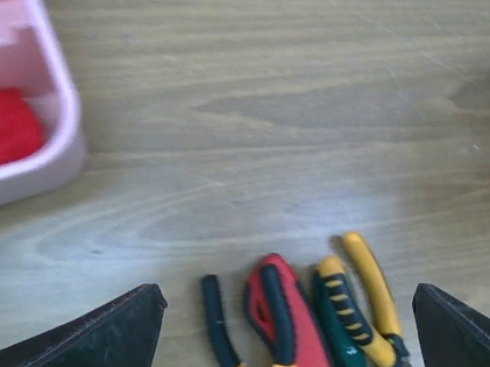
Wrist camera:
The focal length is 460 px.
(1) Is the pink tray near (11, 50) less than 31 cm from the gripper's fingertips?
Solution: Yes.
(2) Give the lateral move that would center the gripper on the green screwdriver. [cm]
Solution: 3.5 to the right
(3) How far in front of the tool tip does the green screwdriver sit along the gripper's axis, ignoring sideways offset (cm)?
Solution: 4.4
